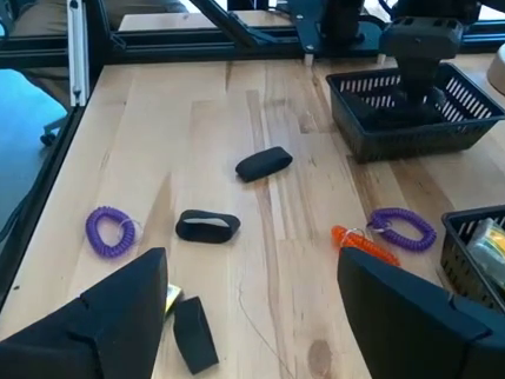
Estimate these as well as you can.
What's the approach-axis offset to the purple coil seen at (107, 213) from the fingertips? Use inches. ~9.4in
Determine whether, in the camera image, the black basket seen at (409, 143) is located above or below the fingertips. above
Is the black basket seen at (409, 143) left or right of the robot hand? right
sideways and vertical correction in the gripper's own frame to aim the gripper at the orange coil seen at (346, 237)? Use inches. 3.7in to the right; 3.7in down
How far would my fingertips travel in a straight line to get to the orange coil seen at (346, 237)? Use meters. ~0.242m
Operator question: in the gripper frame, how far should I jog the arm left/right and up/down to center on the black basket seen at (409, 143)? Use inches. 6.9in to the right; 1.2in down
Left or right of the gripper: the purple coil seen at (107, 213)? left
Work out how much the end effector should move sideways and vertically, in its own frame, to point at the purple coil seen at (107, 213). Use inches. 4.8in to the left; 3.5in down
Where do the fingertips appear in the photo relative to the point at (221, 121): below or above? below
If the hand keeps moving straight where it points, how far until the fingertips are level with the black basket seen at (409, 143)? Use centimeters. ~28.6cm
